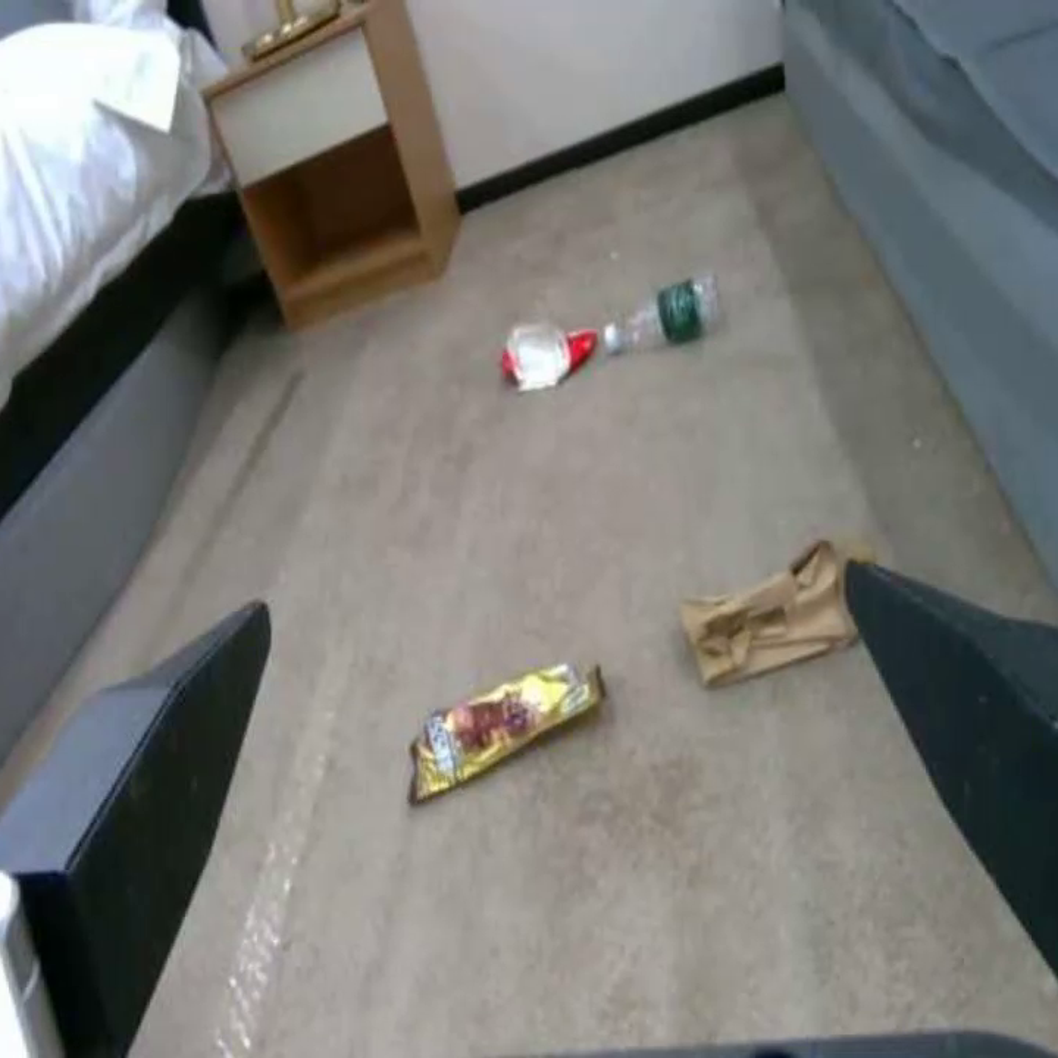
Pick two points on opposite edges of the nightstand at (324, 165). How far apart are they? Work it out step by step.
Physical size ≈ 47.9 cm
Edge pixels: (239, 195), (436, 126)
Size in pixels = sqrt((436 - 239)^2 + (195 - 126)^2) = 209 px
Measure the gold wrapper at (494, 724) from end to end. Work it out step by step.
Physical size ≈ 19.8 cm
Edge pixels: (415, 764), (599, 672)
Size in pixels = sqrt((599 - 415)^2 + (764 - 672)^2) = 206 px
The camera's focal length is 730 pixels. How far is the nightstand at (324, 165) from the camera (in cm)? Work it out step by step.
Depth = focal length * physical size / size in pixels = 730 * 47.9 / 209 = 167.3 cm
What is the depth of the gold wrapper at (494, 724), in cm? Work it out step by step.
Depth = focal length * physical size / size in pixels = 730 * 19.8 / 206 = 70.2 cm
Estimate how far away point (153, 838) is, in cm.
8.8
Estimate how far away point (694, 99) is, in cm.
174.8
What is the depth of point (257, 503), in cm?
125.1
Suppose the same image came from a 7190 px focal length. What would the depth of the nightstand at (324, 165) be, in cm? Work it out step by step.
Depth = focal length * physical size / size in pixels = 7190 * 47.9 / 209 = 1647.9 cm
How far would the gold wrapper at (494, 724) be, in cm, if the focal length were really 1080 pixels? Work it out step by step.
Depth = focal length * physical size / size in pixels = 1080 * 19.8 / 206 = 103.8 cm
